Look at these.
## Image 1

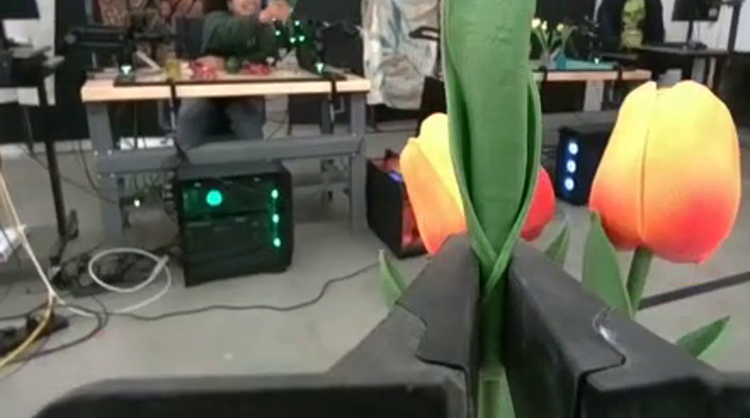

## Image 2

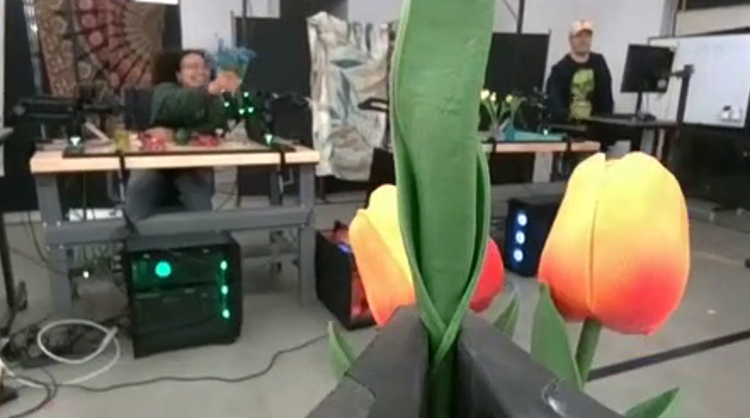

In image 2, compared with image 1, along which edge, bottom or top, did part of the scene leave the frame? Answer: Bottom
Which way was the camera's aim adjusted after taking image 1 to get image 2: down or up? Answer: Up
